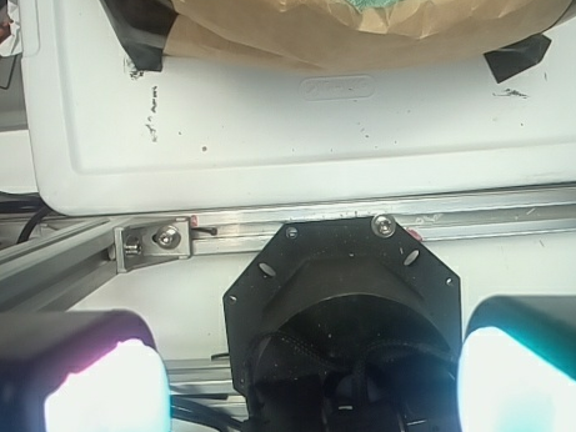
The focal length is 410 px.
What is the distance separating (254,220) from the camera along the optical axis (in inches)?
11.48

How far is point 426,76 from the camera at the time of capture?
0.906 feet

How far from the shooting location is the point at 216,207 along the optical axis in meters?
0.291

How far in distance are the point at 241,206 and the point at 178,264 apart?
65mm

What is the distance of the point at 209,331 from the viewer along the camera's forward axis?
308 millimetres

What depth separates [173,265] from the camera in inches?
12.03

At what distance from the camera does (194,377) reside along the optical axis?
1.009 feet

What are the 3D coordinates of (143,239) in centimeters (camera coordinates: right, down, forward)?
(-10.0, 1.6, 28.6)

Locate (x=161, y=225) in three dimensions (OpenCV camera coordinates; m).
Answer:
(-0.088, 0.007, 0.289)

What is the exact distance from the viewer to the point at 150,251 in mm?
289

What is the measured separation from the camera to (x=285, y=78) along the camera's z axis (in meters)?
0.282

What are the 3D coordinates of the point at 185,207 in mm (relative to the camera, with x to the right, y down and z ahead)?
(-72, -6, 292)

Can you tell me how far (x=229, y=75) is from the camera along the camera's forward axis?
0.928 feet
